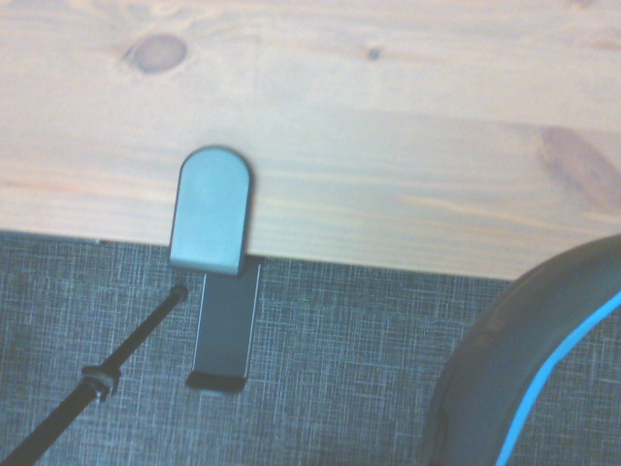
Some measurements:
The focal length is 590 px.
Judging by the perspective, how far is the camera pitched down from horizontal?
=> approximately 88 degrees
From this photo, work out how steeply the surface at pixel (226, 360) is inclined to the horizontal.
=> approximately 2 degrees
